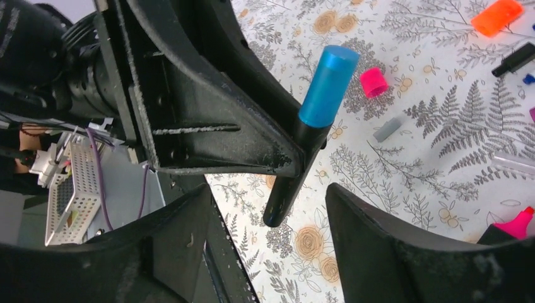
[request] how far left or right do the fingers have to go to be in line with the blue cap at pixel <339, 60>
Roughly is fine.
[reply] 28 mm to the right
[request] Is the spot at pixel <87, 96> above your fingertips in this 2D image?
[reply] Yes
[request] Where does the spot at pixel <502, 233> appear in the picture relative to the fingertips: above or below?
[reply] Below
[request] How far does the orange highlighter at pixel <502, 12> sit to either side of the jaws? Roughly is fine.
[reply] 225 mm to the right
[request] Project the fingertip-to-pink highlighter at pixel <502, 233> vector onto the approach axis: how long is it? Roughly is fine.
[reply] Approximately 8 mm
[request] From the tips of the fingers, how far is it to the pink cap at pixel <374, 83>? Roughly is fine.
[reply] Approximately 238 mm
